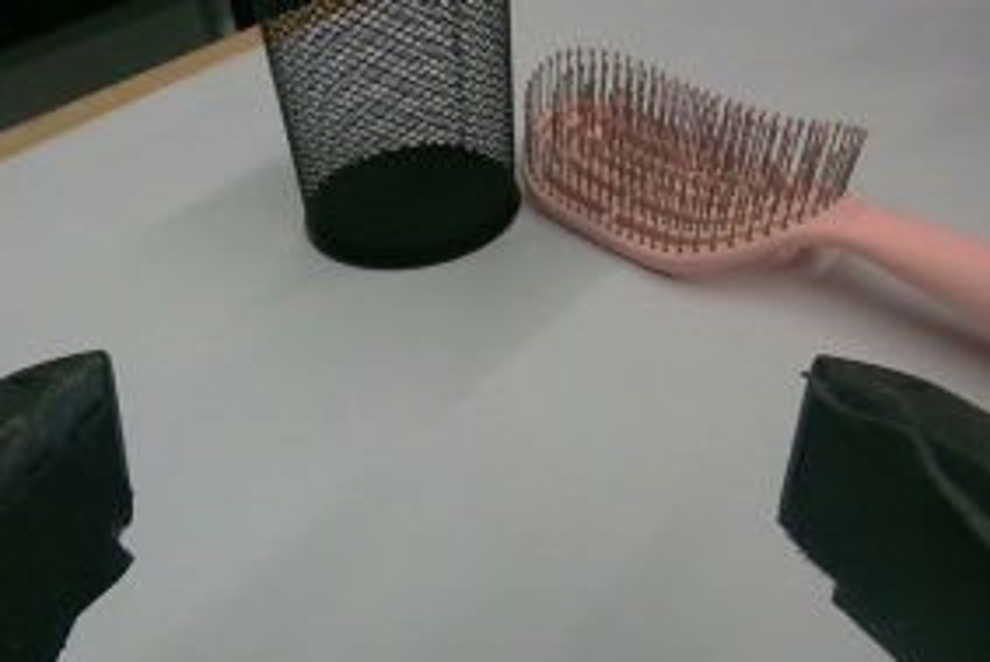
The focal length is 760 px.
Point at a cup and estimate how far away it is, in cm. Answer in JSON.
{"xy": [400, 120], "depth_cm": 24.9}
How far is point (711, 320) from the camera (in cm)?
22.8
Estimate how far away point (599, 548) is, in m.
0.176
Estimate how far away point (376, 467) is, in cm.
20.3
